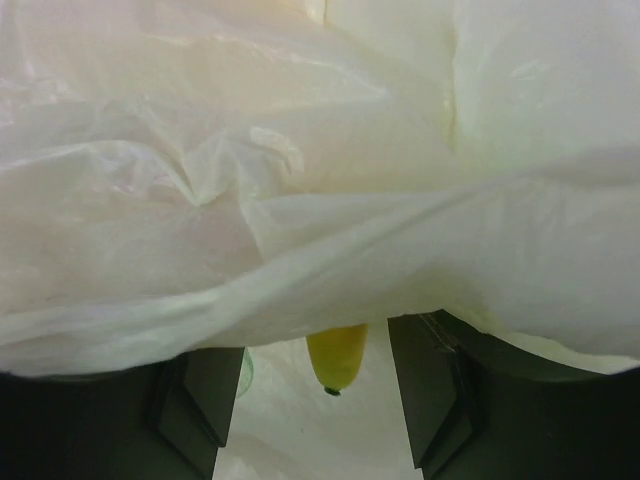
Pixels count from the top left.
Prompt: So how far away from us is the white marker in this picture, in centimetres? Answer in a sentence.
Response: No white marker in view, so I can't say.

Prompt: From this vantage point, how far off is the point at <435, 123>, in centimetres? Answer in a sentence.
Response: The range from the camera to the point at <435, 123> is 20.3 centimeters.

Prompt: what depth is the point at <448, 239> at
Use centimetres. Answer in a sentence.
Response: The distance between the camera and the point at <448, 239> comes out to 18.1 centimeters.

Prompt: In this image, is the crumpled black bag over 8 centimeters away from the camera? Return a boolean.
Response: I don't see a crumpled black bag.

